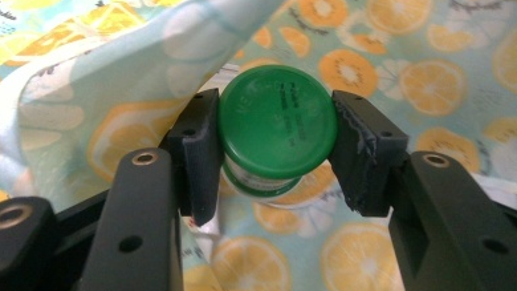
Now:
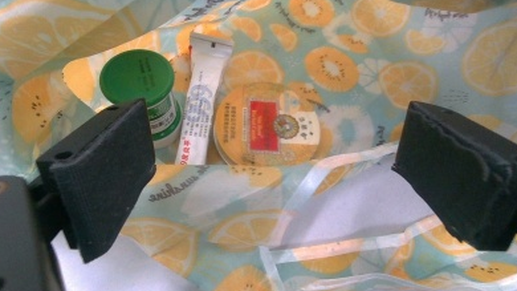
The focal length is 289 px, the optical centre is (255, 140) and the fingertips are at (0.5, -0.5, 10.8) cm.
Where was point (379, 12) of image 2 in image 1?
[398, 6]
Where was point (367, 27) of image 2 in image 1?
[385, 24]
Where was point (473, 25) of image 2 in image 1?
[508, 18]
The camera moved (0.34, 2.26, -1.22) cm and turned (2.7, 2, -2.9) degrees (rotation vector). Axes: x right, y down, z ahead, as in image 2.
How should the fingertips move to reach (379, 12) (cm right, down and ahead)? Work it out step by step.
Match in image 1: (398, 6)
Lens distortion: small
Without the rotation = (398, 6) rotated by (-2.7, -2, 2.9) degrees = (389, 31)
Shift in y = 31 - 12 = 19 px
Pixels from centre = 31 - 140 = -109 px
Depth = (focal length * move down - pixels from centre * move ahead) / shift = (289 * 2.26 - (-109) * (-1.22)) / 19 = (653.14 - 132.98) / 19 = 520.16 / 19 = 27.4 cm
Right of the camera: about 11.9 cm
Down from the camera: about -12.3 cm
From the fingertips = (right, down, depth) - fingertips = (11.9, -12.3, 27.4) - (0.5, -0.5, 10.8) = (11.4, -11.8, 16.6) cm
Is that point where the fingertips would close? no
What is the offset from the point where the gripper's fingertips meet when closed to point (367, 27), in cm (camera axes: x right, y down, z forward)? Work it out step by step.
Match in image 1: (385, 24)
Lens distortion: small
Without the rotation = (385, 24) rotated by (-2.7, -2, 2.9) degrees = (376, 47)
Shift in y = 47 - 27 = 20 px
Pixels from centre = 47 - 140 = -93 px
Depth = (focal length * move down - pixels from centre * move ahead) / shift = (289 * 2.26 - (-93) * (-1.22)) / 20 = (653.14 - 113.46) / 20 = 539.68 / 20 = 27.0 cm
Right of the camera: about 10.6 cm
Down from the camera: about -10.7 cm
From the fingertips = (right, down, depth) - fingertips = (10.6, -10.7, 27.0) - (0.5, -0.5, 10.8) = (10.1, -10.2, 16.2) cm
Is that point where the fingertips would close? no
